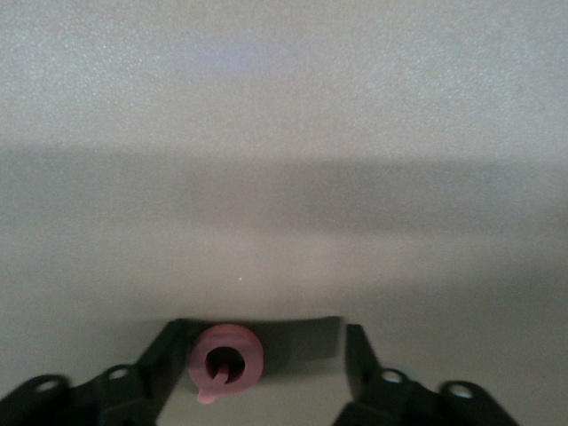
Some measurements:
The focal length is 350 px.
estimated 3D distance, the spot at pixel (138, 325) to the spot at pixel (461, 199):
15 centimetres
d(the spot at pixel (239, 158), the spot at pixel (329, 385)):
11 centimetres
the spot at pixel (138, 325) z distance from camera:
15 centimetres
measured distance the spot at pixel (224, 280) to the spot at pixel (362, 188):
7 centimetres
less depth (the spot at pixel (329, 385) vs the spot at pixel (362, 188)):
the spot at pixel (362, 188)
viewer distance to the spot at pixel (424, 148):
14 centimetres
estimated depth of the spot at pixel (461, 199):
14 centimetres
